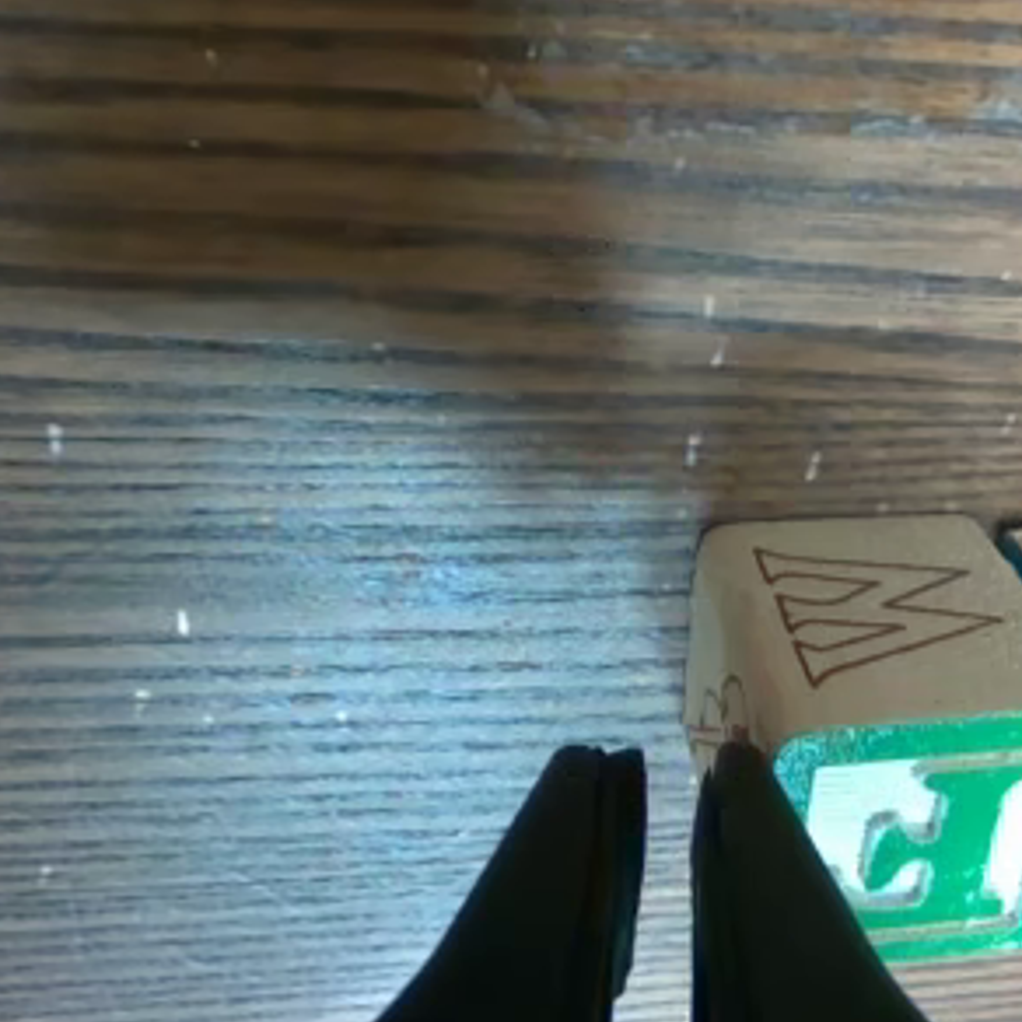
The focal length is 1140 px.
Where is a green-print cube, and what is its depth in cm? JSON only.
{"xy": [887, 666], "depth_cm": 9.8}
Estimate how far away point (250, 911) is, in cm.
13.2
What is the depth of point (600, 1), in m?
0.09
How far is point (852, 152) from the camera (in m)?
0.10
